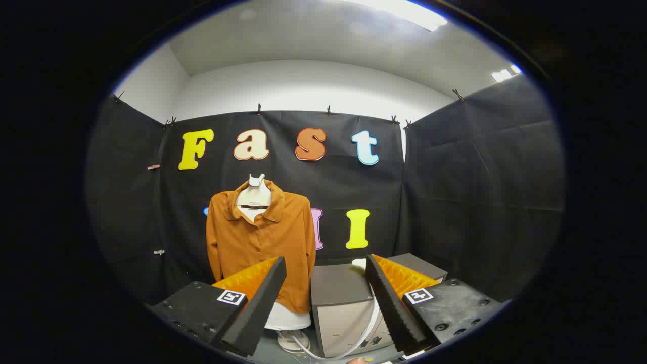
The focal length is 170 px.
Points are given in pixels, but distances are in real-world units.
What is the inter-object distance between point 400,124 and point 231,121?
1.343m

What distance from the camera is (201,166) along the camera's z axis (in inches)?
33.60

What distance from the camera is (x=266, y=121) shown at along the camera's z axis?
1015mm

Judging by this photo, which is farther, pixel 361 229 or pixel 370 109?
pixel 370 109

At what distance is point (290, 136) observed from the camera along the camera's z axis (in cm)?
103.3

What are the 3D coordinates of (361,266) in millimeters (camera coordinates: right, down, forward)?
(149, 393, 650)

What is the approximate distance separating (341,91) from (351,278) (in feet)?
5.217

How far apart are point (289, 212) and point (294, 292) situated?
365 mm

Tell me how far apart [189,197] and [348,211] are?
3.503 ft

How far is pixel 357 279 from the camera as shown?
54.0cm

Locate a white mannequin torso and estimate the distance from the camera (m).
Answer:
(255, 194), 0.574 m

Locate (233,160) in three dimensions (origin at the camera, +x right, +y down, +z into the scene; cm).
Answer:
(-60.3, -20.9, 92.8)

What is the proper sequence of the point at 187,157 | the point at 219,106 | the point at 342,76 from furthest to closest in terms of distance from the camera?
the point at 342,76 → the point at 219,106 → the point at 187,157

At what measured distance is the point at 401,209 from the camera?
112.5 cm

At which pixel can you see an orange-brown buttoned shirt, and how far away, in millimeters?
(260,237), 532 millimeters

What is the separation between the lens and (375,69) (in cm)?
144.4

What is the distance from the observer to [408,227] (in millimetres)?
1071

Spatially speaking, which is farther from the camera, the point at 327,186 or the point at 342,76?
the point at 342,76

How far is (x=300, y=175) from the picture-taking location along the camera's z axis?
1.021 metres

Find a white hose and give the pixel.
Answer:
(369, 327)
